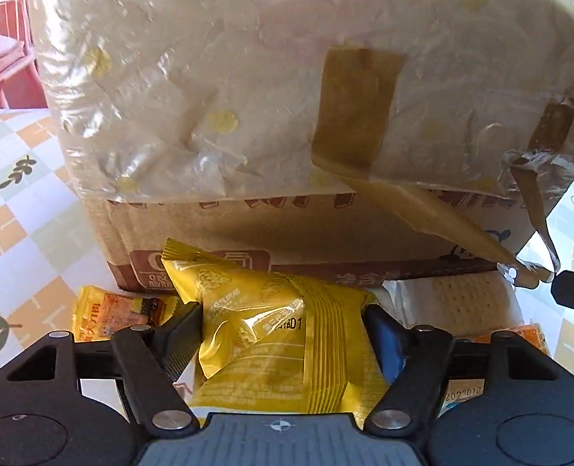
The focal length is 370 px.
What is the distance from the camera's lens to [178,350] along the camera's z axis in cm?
10.7

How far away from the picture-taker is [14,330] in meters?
0.195

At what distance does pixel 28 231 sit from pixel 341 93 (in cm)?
26.2

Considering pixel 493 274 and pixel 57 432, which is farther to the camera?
pixel 493 274

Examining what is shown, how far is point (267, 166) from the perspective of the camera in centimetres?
14.4

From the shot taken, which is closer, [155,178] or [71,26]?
[71,26]

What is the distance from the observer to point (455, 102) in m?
0.119

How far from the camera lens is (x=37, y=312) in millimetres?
206

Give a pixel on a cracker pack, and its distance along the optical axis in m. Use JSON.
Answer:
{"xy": [453, 299], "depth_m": 0.223}

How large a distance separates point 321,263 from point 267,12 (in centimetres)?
14.0

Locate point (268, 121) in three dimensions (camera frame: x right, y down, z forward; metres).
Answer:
(-0.007, -0.040, 0.129)

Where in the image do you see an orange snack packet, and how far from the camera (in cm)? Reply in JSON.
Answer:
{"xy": [114, 314], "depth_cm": 19.8}

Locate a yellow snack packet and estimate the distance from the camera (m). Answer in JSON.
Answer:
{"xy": [269, 334], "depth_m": 0.117}

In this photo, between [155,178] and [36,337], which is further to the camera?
[36,337]

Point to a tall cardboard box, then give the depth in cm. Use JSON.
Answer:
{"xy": [289, 85], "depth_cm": 11.8}

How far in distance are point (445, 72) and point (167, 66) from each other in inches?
3.73

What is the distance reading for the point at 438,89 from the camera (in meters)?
0.115

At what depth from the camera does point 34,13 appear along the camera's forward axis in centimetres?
8.8

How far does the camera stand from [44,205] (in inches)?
10.45

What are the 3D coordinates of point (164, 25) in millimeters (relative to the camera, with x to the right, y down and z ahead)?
(-39, -67, 102)

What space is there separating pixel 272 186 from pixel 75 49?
94mm
